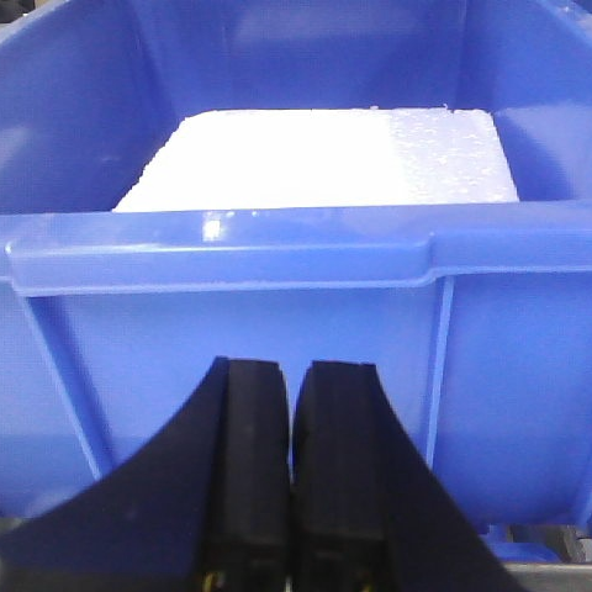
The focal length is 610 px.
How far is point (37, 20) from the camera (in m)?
0.400
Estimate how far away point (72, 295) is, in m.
0.199
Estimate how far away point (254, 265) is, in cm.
16.6
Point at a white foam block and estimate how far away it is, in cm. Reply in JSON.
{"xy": [321, 162], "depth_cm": 41.3}
